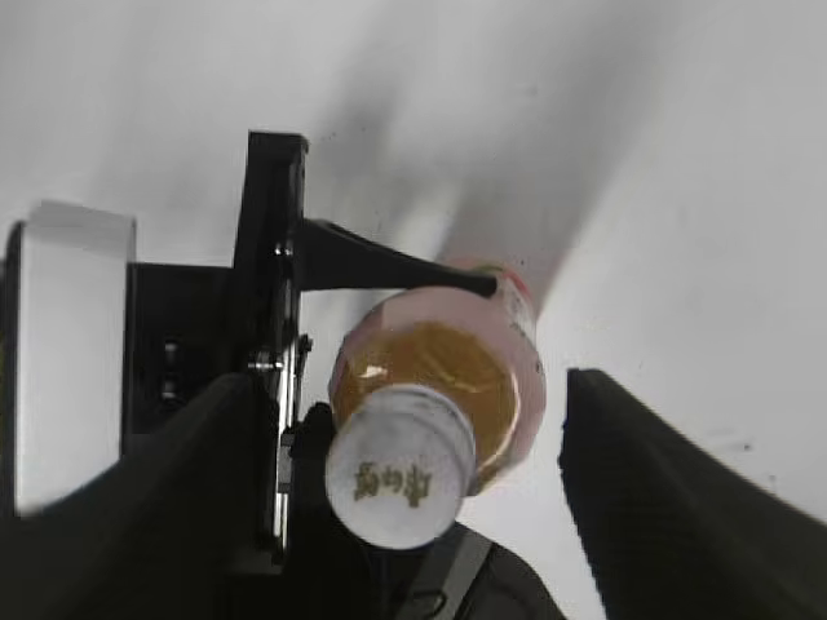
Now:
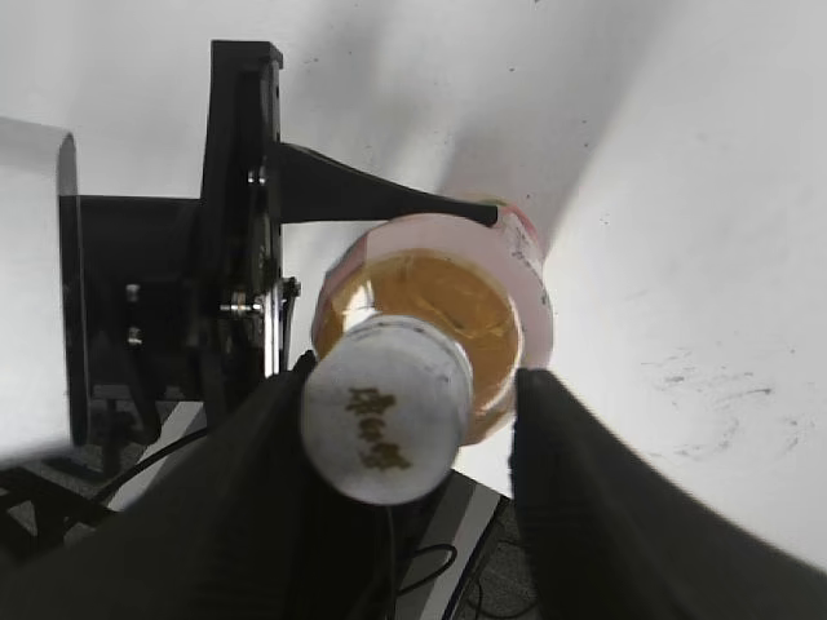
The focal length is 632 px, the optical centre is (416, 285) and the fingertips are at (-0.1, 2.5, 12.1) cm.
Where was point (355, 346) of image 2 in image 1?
[373, 411]
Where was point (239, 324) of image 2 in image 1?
[261, 379]
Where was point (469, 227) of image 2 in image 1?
[471, 300]
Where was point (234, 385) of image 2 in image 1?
[256, 436]
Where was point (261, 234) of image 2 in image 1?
[283, 298]
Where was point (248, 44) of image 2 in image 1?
[282, 136]
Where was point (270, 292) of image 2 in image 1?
[288, 349]
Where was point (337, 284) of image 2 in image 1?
[355, 349]
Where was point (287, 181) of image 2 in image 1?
[311, 253]
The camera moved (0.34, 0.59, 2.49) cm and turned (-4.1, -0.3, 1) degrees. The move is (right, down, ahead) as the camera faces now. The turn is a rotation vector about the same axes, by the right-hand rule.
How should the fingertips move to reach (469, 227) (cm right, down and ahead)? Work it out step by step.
Match in image 1: (471, 300)
Lens distortion: small
Without the rotation = (471, 300) rotated by (4.1, 0.3, -1) degrees = (474, 254)
Disparity in y = 254 - 227 = 27 px
Pixels from centre = 254 - 285 = -31 px
Depth = (focal length * move down - pixels from centre * move ahead) / disparity = (632 * 0.59 - (-31) * 2.49) / 27 = (372.88 - (-77.19)) / 27 = 450.07 / 27 = 16.7 cm
Right of the camera = (x - centre x) * depth / focal length = (469 - 416) * 16.7 / 632 = 1.4 cm
Down from the camera = (y - centre y) * depth / focal length = (227 - 285) * 16.7 / 632 = -1.5 cm
Offset = (right, down, depth) - fingertips = (1.4, -1.5, 16.7) - (-0.1, 2.5, 12.1) = (1.5, -4.0, 4.6) cm
Between the fingers? no
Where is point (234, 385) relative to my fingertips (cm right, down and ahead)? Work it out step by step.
Match in image 1: (256, 436)
Lens distortion: small
Without the rotation = (256, 436) rotated by (4.1, 0.3, -1) degrees = (264, 391)
Disparity in x = 264 - 234 = 30 px
Pixels from centre = 264 - 416 = -152 px
Depth = (focal length * move right - pixels from centre * move ahead) / disparity = (632 * 0.34 - (-152) * 2.49) / 30 = (214.88 - (-378.48)) / 30 = 593.36 / 30 = 19.8 cm
Right of the camera = (x - centre x) * depth / focal length = (234 - 416) * 19.8 / 632 = -5.7 cm
Down from the camera = (y - centre y) * depth / focal length = (385 - 285) * 19.8 / 632 = 3.1 cm
Offset = (right, down, depth) - fingertips = (-5.7, 3.1, 19.8) - (-0.1, 2.5, 12.1) = (-5.6, 0.6, 7.7) cm
Between the fingers? no
